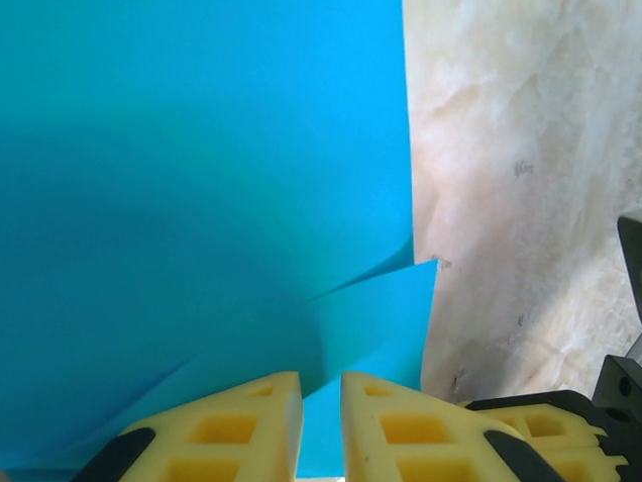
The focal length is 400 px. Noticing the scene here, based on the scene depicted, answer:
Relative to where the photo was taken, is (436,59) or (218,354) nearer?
(218,354)

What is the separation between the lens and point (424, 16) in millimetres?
93

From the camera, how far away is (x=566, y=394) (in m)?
0.122

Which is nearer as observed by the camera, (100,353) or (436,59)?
(100,353)

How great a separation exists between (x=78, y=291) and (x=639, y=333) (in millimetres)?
463

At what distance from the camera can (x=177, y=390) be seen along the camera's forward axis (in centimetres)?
7.1

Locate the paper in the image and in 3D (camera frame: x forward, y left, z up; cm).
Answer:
(200, 199), at (6.6, 2.0, 0.7)

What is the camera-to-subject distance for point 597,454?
0.099 meters

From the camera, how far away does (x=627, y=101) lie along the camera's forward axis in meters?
0.197

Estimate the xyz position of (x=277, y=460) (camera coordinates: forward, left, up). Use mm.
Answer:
(61, 7, -34)

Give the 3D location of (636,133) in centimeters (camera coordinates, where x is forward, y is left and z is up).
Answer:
(21.9, -17.3, 5.9)

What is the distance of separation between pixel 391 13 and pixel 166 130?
5.6 centimetres

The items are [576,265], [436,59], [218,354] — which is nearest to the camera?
[218,354]

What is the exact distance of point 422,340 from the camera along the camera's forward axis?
125 mm

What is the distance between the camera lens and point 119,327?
62mm

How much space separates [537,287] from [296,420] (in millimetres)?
139

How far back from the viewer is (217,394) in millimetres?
76

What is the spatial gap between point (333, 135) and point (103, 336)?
0.056 m
